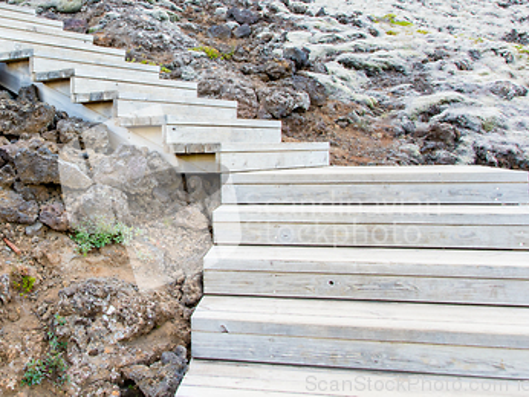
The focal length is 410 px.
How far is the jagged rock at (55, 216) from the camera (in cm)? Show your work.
Endpoints: (38, 216), (67, 216)
Physical size ≈ 19.1 cm
Apparent size = 67 − 38 = 29 px
Depth = focal length × physical size / apparent size = 410 × 19.1 / 29 = 270.0 cm
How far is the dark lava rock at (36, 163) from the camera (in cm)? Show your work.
Endpoints: (14, 164), (58, 164)
Physical size ≈ 30.6 cm
Apparent size = 58 − 14 = 44 px
Depth = focal length × physical size / apparent size = 410 × 30.6 / 44 = 285.1 cm
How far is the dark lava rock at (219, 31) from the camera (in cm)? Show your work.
Endpoints: (207, 31), (231, 31)
Physical size ≈ 38.5 cm
Apparent size = 231 − 207 = 24 px
Depth = focal length × physical size / apparent size = 410 × 38.5 / 24 = 657.7 cm
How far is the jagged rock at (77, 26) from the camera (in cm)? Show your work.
Endpoints: (63, 22), (88, 25)
Physical size ≈ 35.5 cm
Apparent size = √((88 − 63)² + (25 − 22)²) = 25 px
Depth = focal length × physical size / apparent size = 410 × 35.5 / 25 = 582.2 cm
